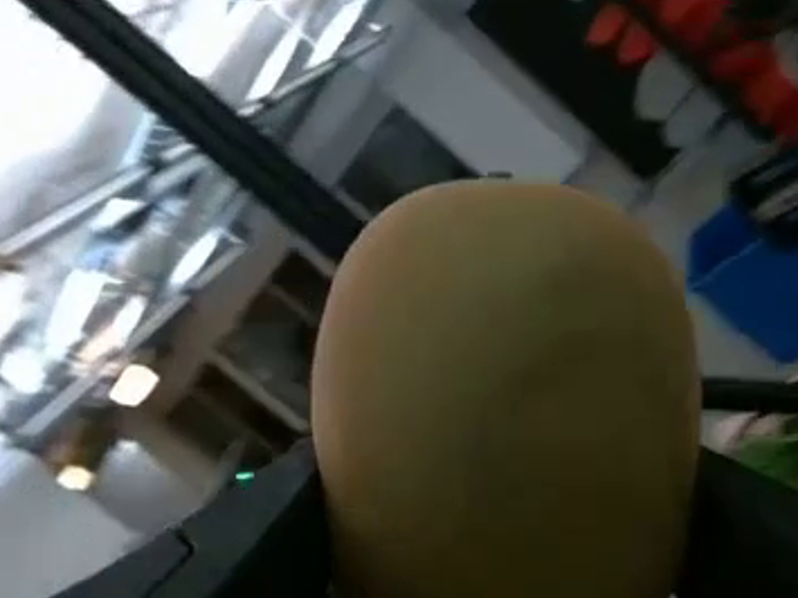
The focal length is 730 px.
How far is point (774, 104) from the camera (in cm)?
226.1
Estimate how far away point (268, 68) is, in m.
4.97
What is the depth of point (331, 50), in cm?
515.5
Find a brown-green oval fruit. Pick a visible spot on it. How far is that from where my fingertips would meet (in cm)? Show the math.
Where the fingertips would meet: pixel (489, 465), depth ≈ 10.9 cm
Brown-green oval fruit: pixel (509, 381), depth ≈ 8.1 cm
Ahead = object depth - fingertip depth = 8.1 - 10.9 = -2.8 cm
Right of the fingertips ≈ 0.0 cm
Down from the fingertips ≈ -1.4 cm
Distance = sqrt(ahead^2 + right^2 + down^2) = sqrt((-2.8)^2 + 0.0^2 + (-1.4)^2) = 3.1 cm
